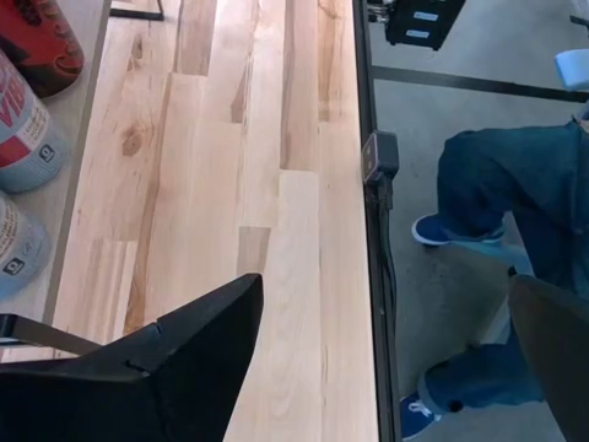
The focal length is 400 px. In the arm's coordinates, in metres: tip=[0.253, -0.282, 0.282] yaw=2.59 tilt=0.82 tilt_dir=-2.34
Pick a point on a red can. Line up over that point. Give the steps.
Red can: at (26, 25)
Spot straight below the gripper: (296, 379)
Offset right in the picture ≈ -0.179 m
Offset up in the picture ≈ 0.165 m
Picture right, in the arm's axes = (cos(yaw), sin(yaw)) = (cos(2.59), sin(2.59)) = (-0.852, 0.524)
Picture up, in the arm's axes = (-sin(yaw), cos(yaw)) = (-0.524, -0.852)
Move = offset right * picture right + offset up * picture up = -0.179 * (-0.852, 0.524) + 0.165 * (-0.524, -0.852) = (0.066, -0.234) m
New position = tip + move = (0.253, -0.282) + (0.066, -0.234) = (0.319, -0.516) m
Distance to move = sqrt(0.066^2 + (-0.234)^2) = 0.243 m
Lined up before moving (within 0.02 m)? 0.243 >= 0.02, so no
